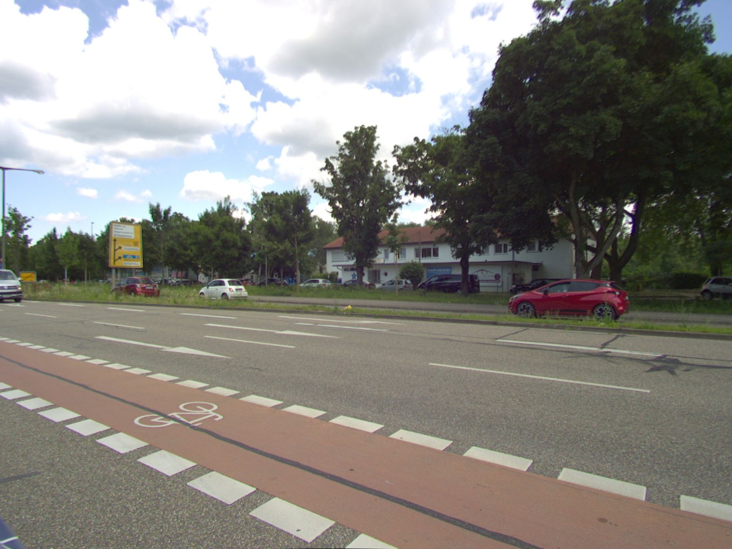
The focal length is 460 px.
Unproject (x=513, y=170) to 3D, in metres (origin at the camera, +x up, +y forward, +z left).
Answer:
(4.62, 21.34, -6.70)

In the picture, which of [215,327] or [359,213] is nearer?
[215,327]

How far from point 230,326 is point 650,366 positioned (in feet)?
32.6

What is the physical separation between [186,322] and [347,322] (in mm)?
5142

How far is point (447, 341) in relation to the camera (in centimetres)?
997

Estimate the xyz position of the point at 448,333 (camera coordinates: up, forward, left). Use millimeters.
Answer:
(-1406, 11295, -1999)

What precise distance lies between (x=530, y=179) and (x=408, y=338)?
12.6m

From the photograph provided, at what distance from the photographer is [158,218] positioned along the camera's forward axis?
46.2 metres

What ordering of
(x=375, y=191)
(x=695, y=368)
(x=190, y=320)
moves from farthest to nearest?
1. (x=375, y=191)
2. (x=190, y=320)
3. (x=695, y=368)

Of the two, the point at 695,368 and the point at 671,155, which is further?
the point at 671,155

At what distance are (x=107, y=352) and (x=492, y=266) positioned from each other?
4280 cm

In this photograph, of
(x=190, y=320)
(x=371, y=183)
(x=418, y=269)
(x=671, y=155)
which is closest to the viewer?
(x=190, y=320)

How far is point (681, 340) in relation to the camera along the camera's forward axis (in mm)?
10228

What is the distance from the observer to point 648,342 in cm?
974

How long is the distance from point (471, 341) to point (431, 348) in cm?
129

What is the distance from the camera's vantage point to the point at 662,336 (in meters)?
10.9

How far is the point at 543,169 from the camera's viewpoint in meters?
20.3

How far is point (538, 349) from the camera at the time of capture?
8825mm

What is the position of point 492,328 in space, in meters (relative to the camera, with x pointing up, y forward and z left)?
(-1.39, 12.47, -3.35)

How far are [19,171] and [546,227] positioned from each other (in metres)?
39.2

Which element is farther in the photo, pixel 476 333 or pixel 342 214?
pixel 342 214

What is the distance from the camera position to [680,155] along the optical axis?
1989 centimetres

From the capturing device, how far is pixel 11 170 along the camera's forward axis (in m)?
34.6
